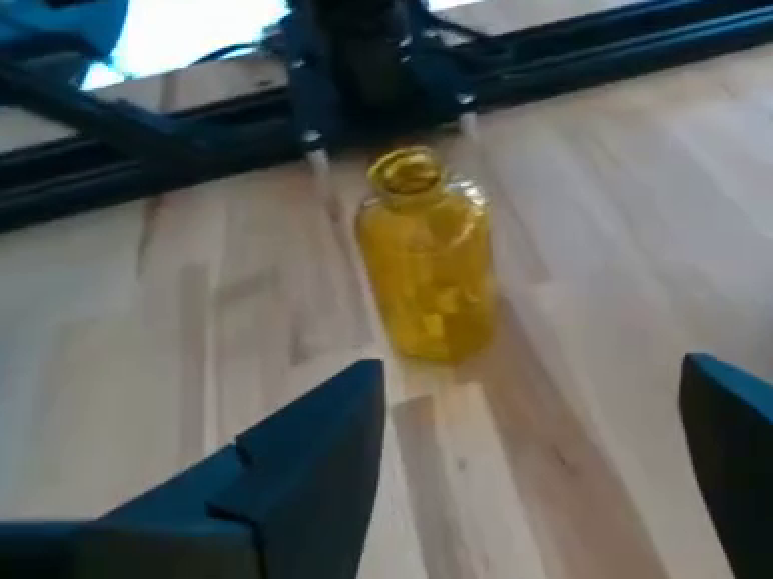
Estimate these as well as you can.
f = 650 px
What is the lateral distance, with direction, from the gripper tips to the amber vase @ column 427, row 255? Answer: 30 mm to the left
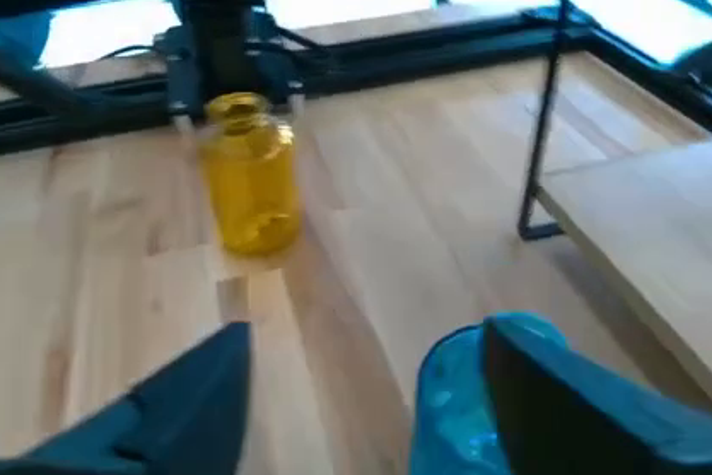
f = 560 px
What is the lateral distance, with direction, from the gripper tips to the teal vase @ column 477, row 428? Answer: 42 mm to the right
